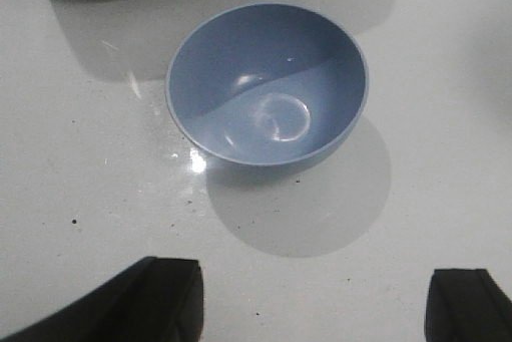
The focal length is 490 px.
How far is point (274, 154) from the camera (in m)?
0.361
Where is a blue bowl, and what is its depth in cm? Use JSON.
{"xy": [268, 78], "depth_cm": 38.5}
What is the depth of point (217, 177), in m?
0.360
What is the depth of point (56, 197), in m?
0.351
